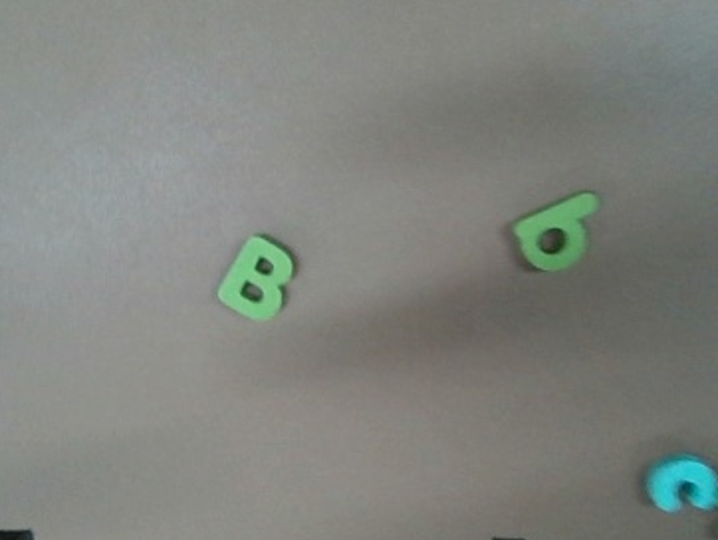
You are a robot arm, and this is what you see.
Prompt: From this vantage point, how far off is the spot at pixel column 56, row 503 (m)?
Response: 0.33m.

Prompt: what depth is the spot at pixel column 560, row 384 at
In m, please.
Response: 0.33m.

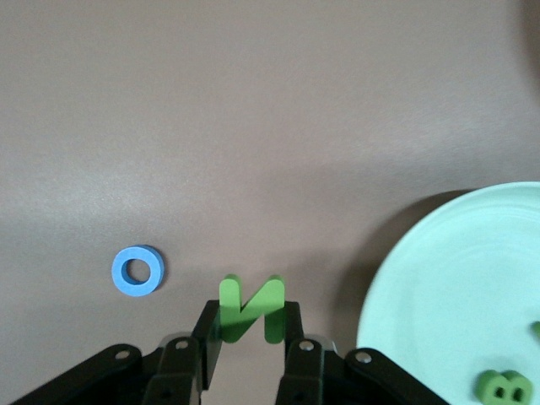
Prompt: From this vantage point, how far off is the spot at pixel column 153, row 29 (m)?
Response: 0.21m.

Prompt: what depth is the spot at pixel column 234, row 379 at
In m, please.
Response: 0.22m.

